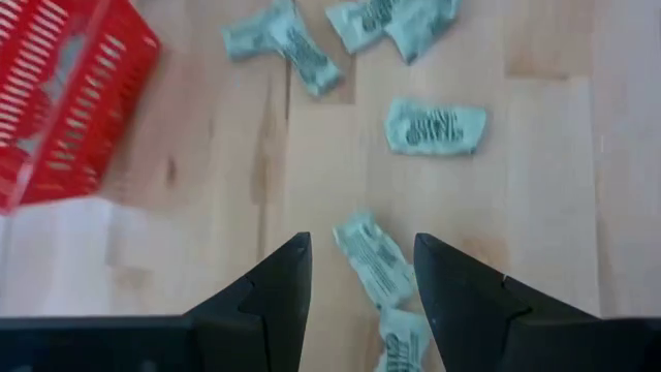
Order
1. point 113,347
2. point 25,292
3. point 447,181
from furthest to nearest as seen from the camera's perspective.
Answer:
point 25,292 > point 447,181 > point 113,347

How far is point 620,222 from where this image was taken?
0.564 feet

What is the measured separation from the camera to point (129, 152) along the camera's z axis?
239 millimetres

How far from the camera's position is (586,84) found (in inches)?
7.19

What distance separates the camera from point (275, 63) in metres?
0.223

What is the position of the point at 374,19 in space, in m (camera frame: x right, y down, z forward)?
(0.025, -0.105, 0.207)

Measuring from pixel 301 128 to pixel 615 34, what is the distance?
7.27 inches

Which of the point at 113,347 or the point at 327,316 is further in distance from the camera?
the point at 327,316

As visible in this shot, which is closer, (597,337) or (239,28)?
(597,337)

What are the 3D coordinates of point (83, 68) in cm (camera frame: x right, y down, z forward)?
(-14.4, -6.9, 19.0)

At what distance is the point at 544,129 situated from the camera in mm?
184

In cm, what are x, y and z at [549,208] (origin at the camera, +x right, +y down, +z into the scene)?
(11.7, 1.0, 17.9)

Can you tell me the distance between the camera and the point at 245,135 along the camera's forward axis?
222 mm

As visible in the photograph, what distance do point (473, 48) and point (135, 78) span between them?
0.733 feet

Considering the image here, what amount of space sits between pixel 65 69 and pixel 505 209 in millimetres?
310

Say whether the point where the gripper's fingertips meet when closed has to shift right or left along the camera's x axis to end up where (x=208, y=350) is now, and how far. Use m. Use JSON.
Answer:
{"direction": "left", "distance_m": 0.024}

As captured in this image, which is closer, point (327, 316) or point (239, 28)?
point (327, 316)

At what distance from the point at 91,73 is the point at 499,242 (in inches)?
10.03

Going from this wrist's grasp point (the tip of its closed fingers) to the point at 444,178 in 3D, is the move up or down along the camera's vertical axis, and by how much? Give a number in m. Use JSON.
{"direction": "up", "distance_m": 0.025}

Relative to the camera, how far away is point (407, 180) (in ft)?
0.645

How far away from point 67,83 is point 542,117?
0.877ft

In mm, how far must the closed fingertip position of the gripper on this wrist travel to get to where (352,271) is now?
93

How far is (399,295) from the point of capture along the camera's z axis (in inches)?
7.44

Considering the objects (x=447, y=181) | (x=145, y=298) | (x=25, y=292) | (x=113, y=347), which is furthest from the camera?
(x=25, y=292)

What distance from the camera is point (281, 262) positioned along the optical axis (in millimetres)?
82

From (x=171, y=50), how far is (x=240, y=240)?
14.8cm

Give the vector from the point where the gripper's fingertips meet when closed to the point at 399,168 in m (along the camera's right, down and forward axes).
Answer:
(0.029, -0.031, 0.089)
